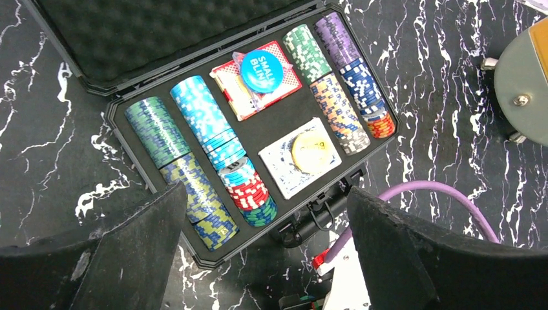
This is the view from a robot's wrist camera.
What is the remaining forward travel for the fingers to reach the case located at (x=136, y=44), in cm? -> about 19.4 centimetres
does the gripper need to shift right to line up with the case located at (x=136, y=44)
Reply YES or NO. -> NO
